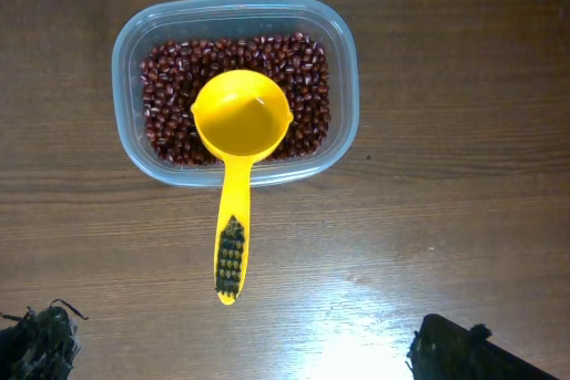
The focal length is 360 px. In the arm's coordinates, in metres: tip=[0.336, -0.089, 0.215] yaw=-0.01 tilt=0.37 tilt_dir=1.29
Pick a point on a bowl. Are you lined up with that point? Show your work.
Bowl: at (197, 19)
Where the gripper would land: (228, 246)
Offset right in the image ≈ -0.018 m
Offset up in the image ≈ 0.142 m
Image right, in the arm's axes = (cos(yaw), sin(yaw)) = (cos(-0.01), sin(-0.01)) = (1.000, -0.010)
Image up, in the arm's axes = (-sin(yaw), cos(yaw)) = (0.010, 1.000)
Move = offset right × image right + offset up × image up = -0.018 × (1.000, -0.010) + 0.142 × (0.010, 1.000) = (-0.017, 0.142) m
Goal = tip + move = (0.336, -0.089) + (-0.017, 0.142) = (0.319, 0.053) m
Distance to move = √((-0.017)² + 0.142²) = 0.143 m
Lined up (within 0.02 m)? 0.143 ≥ 0.02, so no
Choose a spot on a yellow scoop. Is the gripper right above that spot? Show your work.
Yellow scoop: at (242, 108)
Where the gripper would land: (228, 246)
Offset right in the image ≈ 0.011 m
Offset up in the image ≈ 0.086 m
Image right, in the arm's axes = (cos(yaw), sin(yaw)) = (cos(-0.01), sin(-0.01)) = (1.000, -0.010)
Image up, in the arm's axes = (-sin(yaw), cos(yaw)) = (0.010, 1.000)
Move = offset right × image right + offset up × image up = 0.011 × (1.000, -0.010) + 0.086 × (0.010, 1.000) = (0.012, 0.086) m
Goal = tip + move = (0.336, -0.089) + (0.012, 0.086) = (0.348, -0.003) m
Distance to move = √(0.012² + 0.086²) = 0.087 m
Lined up (within 0.02 m)? 0.087 ≥ 0.02, so no
